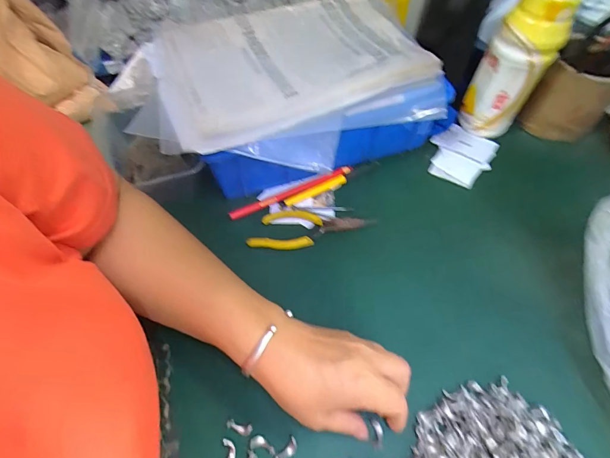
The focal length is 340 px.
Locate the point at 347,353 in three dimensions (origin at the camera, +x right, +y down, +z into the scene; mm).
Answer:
(31, 90, 244)

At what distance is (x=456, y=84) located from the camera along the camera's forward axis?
449mm

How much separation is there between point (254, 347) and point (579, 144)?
0.52 meters

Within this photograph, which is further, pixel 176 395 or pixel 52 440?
pixel 176 395

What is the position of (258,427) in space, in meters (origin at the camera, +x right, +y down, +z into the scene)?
(-0.038, 0.163, 0.276)

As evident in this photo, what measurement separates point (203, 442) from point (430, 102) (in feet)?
1.35

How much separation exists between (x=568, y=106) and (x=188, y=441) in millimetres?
551

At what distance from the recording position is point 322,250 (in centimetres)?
37.3

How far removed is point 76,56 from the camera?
1.75 metres

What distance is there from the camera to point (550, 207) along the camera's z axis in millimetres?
403

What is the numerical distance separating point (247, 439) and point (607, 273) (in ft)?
1.12

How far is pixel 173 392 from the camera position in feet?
0.96

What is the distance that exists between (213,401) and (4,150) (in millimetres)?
233

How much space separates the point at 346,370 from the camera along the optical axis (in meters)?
0.23

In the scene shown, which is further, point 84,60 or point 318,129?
point 84,60

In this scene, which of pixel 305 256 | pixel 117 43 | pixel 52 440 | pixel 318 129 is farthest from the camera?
pixel 117 43

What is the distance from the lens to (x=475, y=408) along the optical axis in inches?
10.97

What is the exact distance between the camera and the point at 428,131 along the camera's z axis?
442 millimetres

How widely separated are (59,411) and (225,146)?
23.6cm

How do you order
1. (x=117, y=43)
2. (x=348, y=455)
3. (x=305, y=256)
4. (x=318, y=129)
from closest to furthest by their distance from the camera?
(x=348, y=455), (x=318, y=129), (x=305, y=256), (x=117, y=43)

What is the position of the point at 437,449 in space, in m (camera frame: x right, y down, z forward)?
(0.106, 0.176, 0.267)

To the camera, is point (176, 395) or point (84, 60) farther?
point (84, 60)

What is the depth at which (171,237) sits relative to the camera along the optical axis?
0.28 meters
